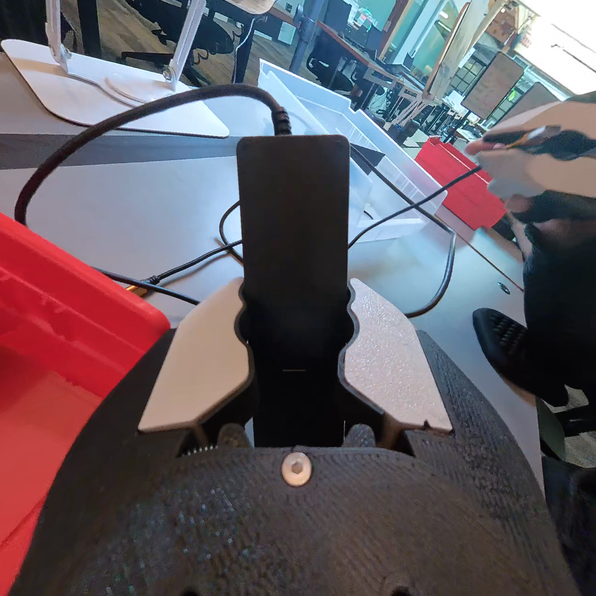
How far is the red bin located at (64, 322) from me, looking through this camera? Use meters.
About 0.108 m.
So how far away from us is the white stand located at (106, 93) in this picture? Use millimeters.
Approximately 319 mm.
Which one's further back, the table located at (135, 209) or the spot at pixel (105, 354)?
The table located at (135, 209), it's more distant.
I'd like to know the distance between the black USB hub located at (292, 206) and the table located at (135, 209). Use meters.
Roughly 0.211 m.
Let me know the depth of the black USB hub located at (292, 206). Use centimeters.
10.4 cm.
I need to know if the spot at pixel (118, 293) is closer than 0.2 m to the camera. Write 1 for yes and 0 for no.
1
